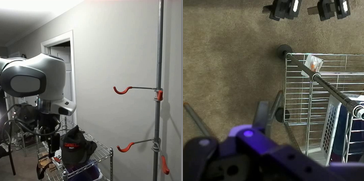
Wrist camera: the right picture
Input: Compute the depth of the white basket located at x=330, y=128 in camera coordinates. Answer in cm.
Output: approximately 80.0 centimeters
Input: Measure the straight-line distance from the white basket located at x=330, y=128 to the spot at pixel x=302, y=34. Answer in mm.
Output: approximately 841 millimeters
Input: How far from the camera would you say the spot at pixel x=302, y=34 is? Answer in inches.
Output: approximately 59.0 inches
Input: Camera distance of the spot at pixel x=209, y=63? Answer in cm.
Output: approximately 145.3 centimeters
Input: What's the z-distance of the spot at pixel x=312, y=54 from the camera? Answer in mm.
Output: approximately 1501 millimeters
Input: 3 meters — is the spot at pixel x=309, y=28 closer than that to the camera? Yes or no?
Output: yes
